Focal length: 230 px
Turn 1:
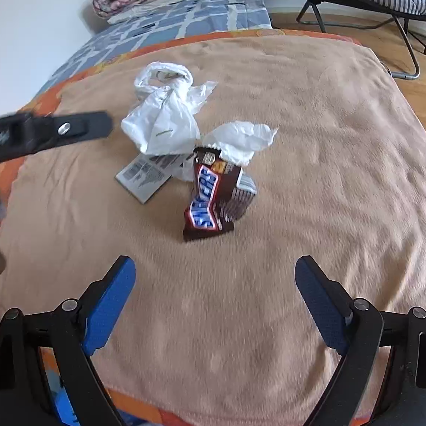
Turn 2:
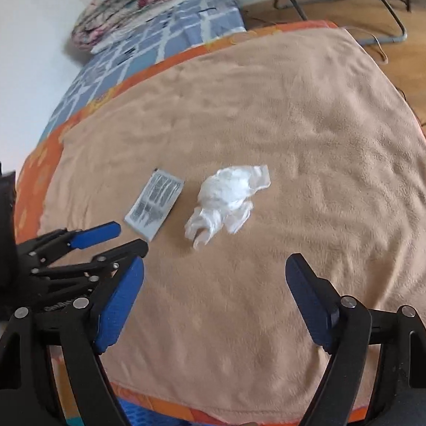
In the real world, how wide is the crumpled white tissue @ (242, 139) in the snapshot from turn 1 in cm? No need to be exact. Around 4 cm across.
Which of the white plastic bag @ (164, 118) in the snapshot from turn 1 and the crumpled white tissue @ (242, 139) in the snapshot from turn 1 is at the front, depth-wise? The crumpled white tissue is closer to the camera.
